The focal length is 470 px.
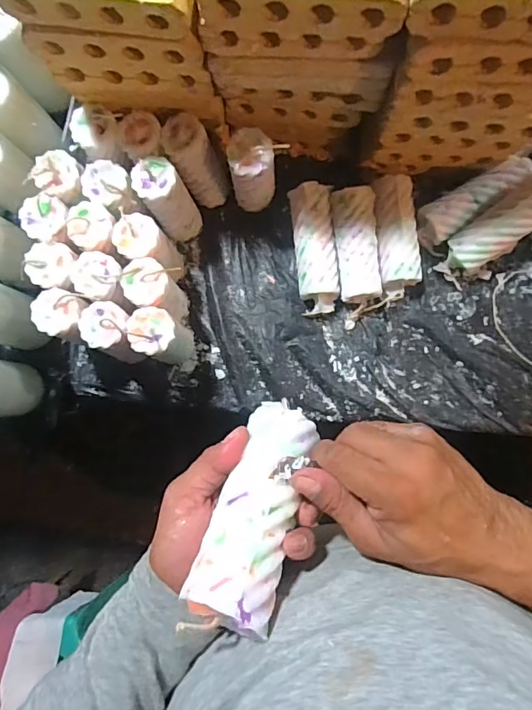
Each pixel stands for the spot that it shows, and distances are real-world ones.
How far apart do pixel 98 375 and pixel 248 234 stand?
0.282 m

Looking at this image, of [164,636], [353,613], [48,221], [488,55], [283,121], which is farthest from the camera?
[283,121]

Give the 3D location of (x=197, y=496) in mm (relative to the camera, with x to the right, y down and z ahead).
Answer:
(-46, 94, 310)

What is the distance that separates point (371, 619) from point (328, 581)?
0.038 m

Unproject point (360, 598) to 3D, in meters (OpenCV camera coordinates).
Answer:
(0.056, 0.143, 0.274)

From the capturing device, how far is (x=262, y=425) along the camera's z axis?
33.3 cm

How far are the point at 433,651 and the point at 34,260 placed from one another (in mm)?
510

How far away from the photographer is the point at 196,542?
297 millimetres

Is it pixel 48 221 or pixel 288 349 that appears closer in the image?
pixel 48 221

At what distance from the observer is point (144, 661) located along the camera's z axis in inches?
11.53

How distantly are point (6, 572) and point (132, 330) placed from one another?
112.0cm

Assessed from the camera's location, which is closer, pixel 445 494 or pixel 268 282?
pixel 445 494

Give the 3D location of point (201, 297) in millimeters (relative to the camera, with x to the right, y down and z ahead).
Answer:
(-89, -79, 643)

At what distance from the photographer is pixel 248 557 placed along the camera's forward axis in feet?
0.884

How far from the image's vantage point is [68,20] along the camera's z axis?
15.56 inches

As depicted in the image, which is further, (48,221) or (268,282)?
(268,282)

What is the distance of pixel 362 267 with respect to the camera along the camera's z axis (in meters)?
0.592

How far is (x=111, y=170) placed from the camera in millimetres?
529

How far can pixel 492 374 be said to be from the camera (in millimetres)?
600

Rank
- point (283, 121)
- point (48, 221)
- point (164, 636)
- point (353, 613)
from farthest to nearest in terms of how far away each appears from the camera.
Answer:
point (283, 121)
point (48, 221)
point (164, 636)
point (353, 613)

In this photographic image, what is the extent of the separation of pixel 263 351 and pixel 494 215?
33.4 cm

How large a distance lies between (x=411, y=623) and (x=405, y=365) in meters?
0.395

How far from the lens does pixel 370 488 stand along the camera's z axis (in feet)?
0.900
